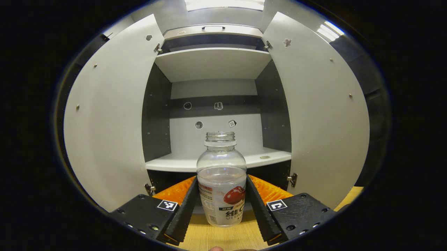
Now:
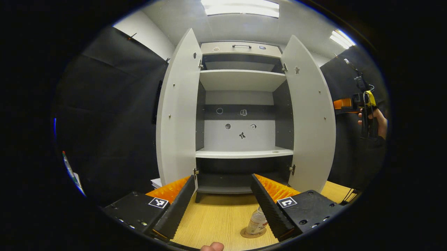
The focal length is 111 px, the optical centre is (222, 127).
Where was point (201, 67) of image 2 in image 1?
[159, 52]
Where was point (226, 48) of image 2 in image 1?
[194, 30]
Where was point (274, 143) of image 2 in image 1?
[262, 143]
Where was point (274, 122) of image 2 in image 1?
[259, 116]
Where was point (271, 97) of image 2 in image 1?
[254, 85]
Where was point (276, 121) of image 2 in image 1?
[262, 114]
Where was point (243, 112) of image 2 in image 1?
[218, 105]
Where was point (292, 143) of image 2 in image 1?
[289, 142]
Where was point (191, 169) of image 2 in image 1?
[139, 186]
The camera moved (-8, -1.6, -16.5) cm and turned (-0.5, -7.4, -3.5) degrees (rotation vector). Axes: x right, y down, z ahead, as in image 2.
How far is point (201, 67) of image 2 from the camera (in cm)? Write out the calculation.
Match in image 1: (159, 52)
Lens distortion: too large to triangulate
Depth ≈ 49.4 cm
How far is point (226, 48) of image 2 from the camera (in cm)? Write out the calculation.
Match in image 1: (194, 30)
Lens distortion: too large to triangulate
Depth ≈ 48.4 cm
